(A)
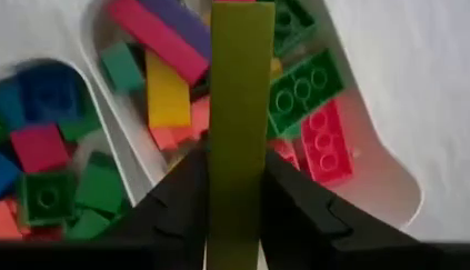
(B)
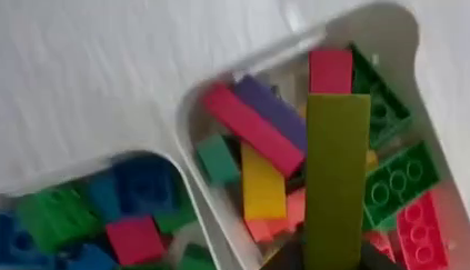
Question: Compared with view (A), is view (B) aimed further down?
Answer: No

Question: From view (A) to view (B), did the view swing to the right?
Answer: No

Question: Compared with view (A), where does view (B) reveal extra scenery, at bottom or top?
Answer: Top

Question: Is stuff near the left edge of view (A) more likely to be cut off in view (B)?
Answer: No

